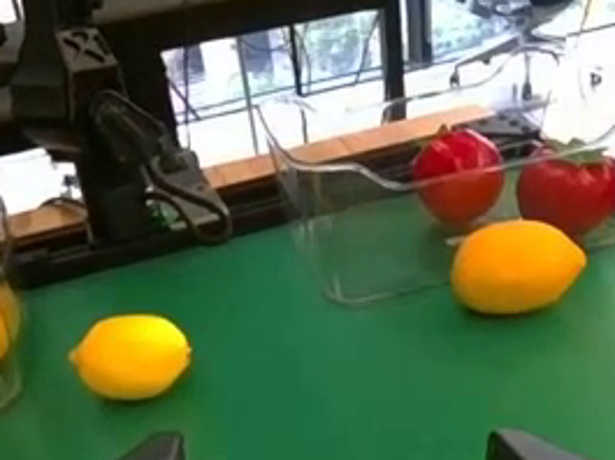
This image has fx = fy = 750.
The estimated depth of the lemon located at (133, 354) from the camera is 44cm.
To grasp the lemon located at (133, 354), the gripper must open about 6cm.
